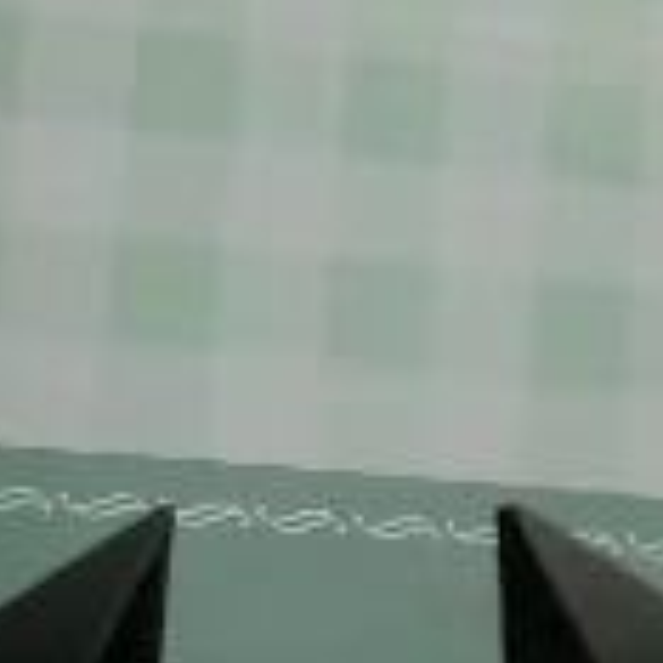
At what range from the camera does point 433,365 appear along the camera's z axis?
0.496m

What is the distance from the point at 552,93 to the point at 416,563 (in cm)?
19.2

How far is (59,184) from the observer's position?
0.477m

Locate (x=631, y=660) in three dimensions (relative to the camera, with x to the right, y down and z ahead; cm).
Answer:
(3.2, 3.6, 14.2)

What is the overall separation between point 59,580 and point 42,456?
1.031ft

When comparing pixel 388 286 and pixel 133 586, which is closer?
pixel 133 586

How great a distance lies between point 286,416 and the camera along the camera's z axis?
0.485 meters

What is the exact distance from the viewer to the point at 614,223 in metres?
0.512

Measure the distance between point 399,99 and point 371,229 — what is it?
0.053 metres

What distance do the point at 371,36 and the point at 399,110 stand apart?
31 millimetres

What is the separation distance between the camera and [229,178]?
488 millimetres

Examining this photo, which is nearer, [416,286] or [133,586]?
[133,586]

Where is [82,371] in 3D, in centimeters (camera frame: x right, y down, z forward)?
(-9.1, 1.4, 47.3)

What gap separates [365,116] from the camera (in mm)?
500

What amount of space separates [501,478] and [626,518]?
0.052 m

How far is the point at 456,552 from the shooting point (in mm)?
492

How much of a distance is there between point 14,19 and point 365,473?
0.703 ft

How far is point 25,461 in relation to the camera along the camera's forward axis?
468mm

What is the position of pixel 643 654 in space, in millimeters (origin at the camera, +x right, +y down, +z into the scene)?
(34, 35, 142)

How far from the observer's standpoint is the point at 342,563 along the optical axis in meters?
0.484
